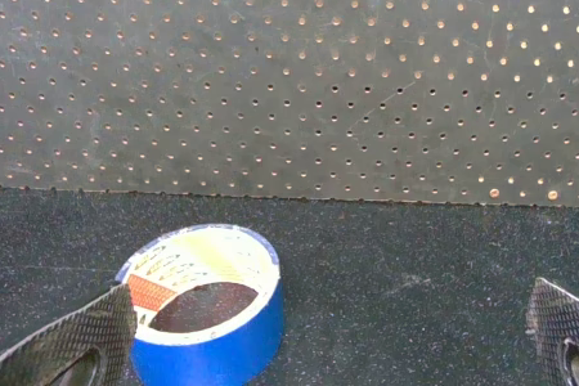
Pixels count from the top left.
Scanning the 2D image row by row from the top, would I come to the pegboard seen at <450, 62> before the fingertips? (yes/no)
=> yes
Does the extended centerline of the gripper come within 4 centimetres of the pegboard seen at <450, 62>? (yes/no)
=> no
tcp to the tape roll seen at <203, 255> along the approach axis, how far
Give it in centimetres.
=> 14.2 centimetres
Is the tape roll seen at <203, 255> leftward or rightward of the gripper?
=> left
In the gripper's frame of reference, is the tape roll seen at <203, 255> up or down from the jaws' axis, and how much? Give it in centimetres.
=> down by 11.6 centimetres
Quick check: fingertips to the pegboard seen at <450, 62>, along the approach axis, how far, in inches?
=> 9.8 inches
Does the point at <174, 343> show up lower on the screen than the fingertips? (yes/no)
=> yes
